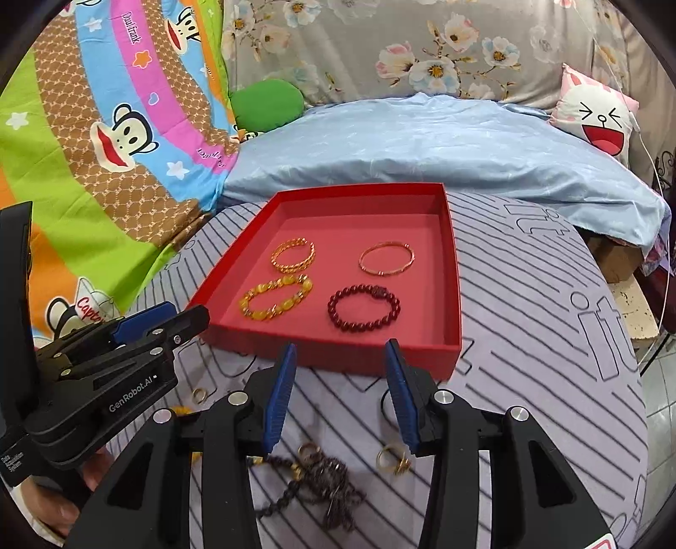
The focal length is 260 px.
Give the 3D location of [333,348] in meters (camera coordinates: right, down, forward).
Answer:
(-0.004, 0.043, 0.173)

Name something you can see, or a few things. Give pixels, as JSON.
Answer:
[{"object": "dark chain", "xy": [325, 482]}, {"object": "yellow bead bracelet", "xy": [276, 297]}, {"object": "small ring", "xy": [199, 395]}, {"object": "red tray", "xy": [454, 296]}, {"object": "dark red bead bracelet", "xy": [363, 308]}]

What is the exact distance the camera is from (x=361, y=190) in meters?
0.338

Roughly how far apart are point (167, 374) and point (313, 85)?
4.240 feet

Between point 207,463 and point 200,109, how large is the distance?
0.906 meters

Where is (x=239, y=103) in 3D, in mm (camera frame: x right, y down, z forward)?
(-422, -764, 855)

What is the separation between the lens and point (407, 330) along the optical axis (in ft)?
0.715

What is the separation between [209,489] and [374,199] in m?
0.350

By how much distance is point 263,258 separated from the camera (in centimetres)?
33.8

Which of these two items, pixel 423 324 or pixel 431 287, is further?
pixel 431 287

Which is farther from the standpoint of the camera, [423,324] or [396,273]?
[396,273]

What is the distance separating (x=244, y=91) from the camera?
87.3 centimetres

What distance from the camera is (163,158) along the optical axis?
469 mm

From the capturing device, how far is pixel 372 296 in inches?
9.93

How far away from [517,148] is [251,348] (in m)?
0.629

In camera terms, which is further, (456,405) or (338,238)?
(338,238)

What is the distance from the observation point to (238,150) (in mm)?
690

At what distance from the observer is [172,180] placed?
48.3 centimetres
